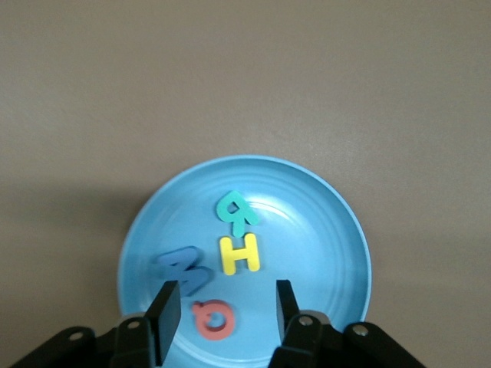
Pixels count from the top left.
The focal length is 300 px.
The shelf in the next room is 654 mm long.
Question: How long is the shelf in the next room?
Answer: 654 mm

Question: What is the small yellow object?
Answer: It is a toy letter H.

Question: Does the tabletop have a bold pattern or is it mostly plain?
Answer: Mostly plain

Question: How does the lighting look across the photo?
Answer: The lighting is fairly dim, with darker areas toward the edges of the photo.

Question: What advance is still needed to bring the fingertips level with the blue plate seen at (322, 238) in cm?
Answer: 8.7 cm.

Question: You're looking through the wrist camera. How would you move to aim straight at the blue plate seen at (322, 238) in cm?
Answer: Shift 7.5 cm right and 0.5 cm up.

